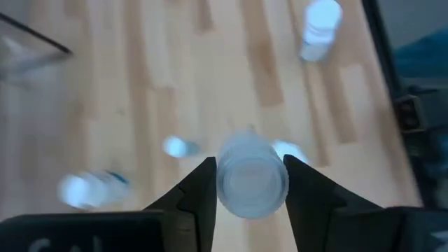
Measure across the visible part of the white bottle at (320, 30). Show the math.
Actual size ≈ 3.7 cm
Opposite edges: (304, 28), (335, 32)
Size in pixels = √((335 - 304)² + (32 - 28)²) = 31 px
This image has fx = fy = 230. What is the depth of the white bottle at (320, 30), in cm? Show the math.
Distance from the camera = focal length · actual size / size in pixels = 230 · 3.7 / 31 = 27.5 cm
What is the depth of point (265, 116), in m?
0.35
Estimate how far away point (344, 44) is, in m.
0.33
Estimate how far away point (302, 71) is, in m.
0.34
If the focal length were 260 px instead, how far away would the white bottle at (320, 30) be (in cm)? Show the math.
Distance from the camera = focal length · actual size / size in pixels = 260 · 3.7 / 31 = 31.0 cm
